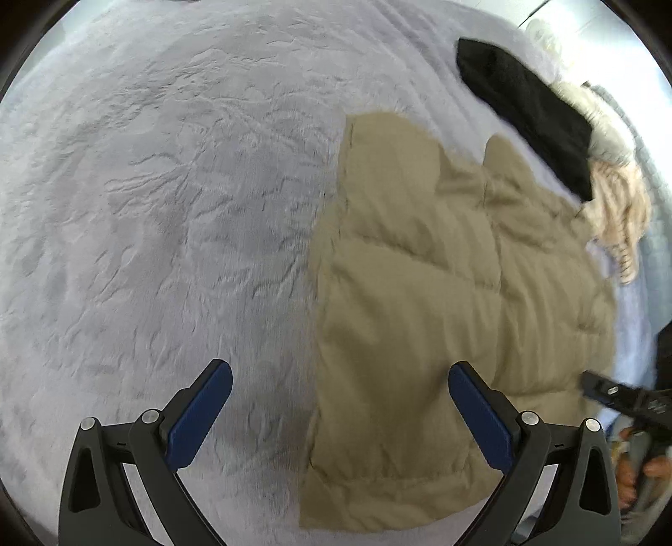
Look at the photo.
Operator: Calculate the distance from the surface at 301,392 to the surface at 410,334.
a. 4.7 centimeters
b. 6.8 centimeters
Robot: b.
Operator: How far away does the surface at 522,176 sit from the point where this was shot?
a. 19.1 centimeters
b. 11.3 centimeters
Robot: a.
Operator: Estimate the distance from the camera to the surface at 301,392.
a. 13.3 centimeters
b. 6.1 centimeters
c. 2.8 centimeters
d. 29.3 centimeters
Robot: a.
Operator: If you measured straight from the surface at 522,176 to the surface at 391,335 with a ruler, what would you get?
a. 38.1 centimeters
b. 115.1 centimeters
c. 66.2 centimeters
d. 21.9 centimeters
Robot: d.
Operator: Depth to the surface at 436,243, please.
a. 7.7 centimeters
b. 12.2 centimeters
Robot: b.
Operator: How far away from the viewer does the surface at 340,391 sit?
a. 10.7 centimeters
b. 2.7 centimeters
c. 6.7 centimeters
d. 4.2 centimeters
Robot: a.
